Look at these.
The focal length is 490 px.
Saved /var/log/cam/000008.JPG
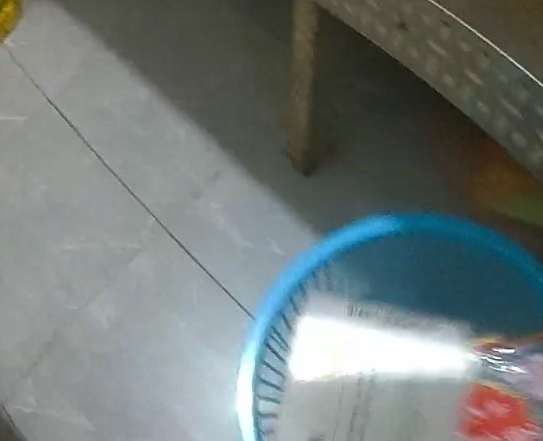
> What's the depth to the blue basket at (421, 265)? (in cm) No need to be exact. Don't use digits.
Thirty-eight centimetres.
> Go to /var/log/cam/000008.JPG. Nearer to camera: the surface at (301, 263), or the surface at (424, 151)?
The surface at (301, 263).
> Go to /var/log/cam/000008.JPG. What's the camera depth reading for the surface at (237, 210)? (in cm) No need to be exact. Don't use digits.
Fifty-eight centimetres.
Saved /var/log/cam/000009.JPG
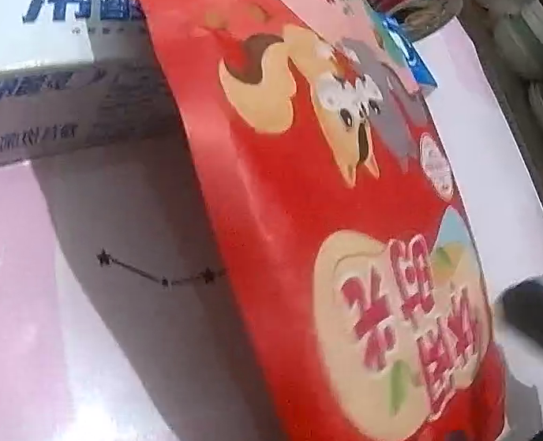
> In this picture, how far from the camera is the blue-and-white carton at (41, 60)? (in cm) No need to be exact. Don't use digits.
Ten centimetres.
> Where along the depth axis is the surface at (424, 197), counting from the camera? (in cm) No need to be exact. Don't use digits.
Fifteen centimetres.
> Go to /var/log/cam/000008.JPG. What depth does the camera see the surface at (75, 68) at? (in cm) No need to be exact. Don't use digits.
Sixty-nine centimetres.
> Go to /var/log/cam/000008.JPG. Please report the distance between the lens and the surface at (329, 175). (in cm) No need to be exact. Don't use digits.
Fifty-nine centimetres.
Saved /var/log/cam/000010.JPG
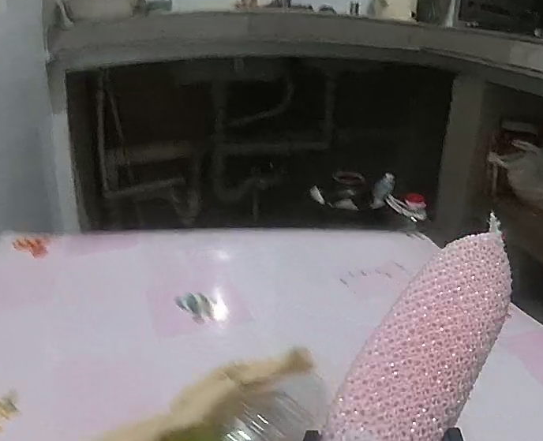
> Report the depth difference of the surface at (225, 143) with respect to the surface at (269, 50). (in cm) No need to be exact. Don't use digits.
Thirty-seven centimetres.
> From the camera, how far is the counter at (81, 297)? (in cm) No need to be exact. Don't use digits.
Forty-nine centimetres.
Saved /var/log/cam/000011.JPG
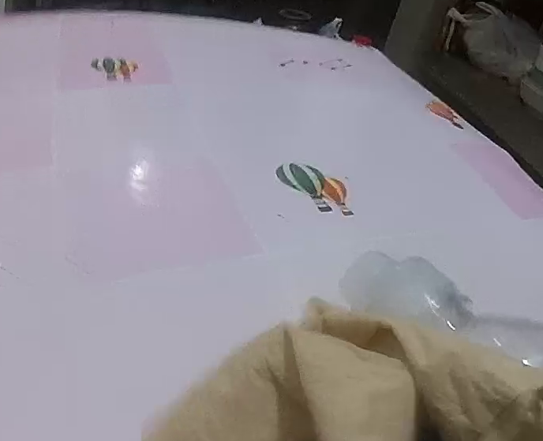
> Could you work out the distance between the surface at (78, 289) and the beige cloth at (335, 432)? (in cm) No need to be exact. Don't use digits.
Fourteen centimetres.
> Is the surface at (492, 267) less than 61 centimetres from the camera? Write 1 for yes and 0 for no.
1
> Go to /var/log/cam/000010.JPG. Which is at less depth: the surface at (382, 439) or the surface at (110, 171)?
The surface at (382, 439).
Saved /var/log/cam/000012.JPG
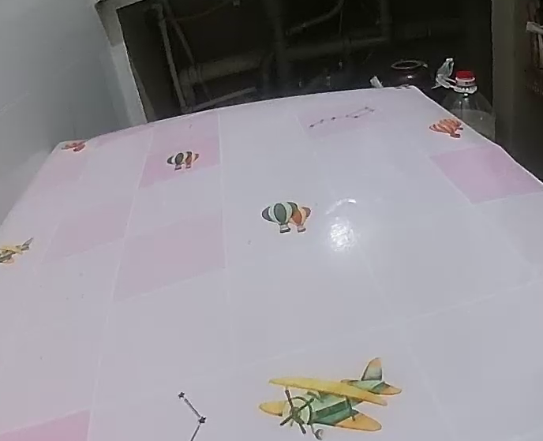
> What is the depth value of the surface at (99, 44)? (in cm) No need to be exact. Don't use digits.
One hundred nineteen centimetres.
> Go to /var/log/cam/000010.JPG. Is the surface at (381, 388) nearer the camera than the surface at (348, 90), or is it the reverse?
The surface at (381, 388).
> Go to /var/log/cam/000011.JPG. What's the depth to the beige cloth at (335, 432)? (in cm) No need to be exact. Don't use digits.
Ten centimetres.
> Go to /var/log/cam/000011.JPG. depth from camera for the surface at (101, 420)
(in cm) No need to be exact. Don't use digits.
Sixteen centimetres.
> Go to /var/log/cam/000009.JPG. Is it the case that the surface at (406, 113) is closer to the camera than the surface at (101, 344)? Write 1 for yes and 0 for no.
0
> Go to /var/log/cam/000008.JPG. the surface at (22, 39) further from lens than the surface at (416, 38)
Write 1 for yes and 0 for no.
1
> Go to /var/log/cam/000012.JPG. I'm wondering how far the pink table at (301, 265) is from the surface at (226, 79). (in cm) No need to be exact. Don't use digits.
One hundred fifty-five centimetres.
